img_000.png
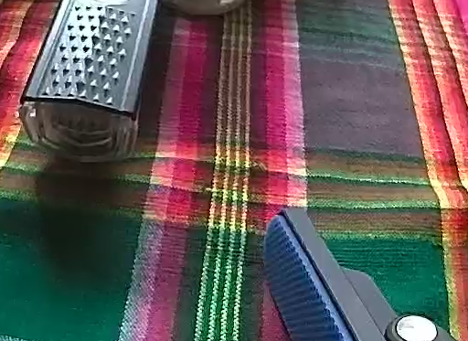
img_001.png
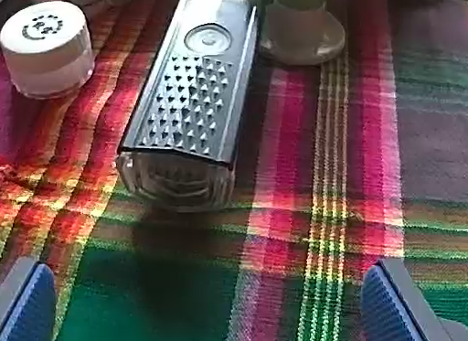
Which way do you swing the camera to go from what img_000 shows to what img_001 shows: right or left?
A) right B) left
B) left
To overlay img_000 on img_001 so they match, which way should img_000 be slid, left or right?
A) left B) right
B) right
